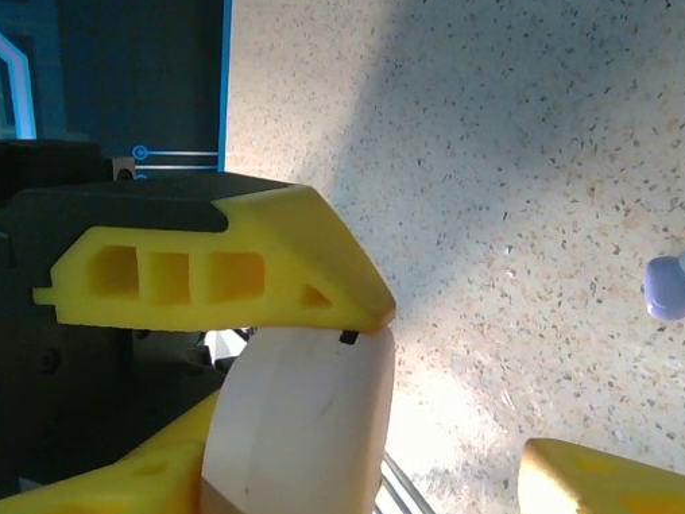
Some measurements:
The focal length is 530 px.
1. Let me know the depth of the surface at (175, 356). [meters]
about 0.164 m
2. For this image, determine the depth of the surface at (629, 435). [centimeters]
about 19.4 cm
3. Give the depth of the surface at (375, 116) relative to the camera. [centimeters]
about 33.8 cm
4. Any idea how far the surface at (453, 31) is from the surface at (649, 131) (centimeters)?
about 12.3 cm
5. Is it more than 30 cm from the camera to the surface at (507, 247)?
no
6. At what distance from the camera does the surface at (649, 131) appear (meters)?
about 0.180 m
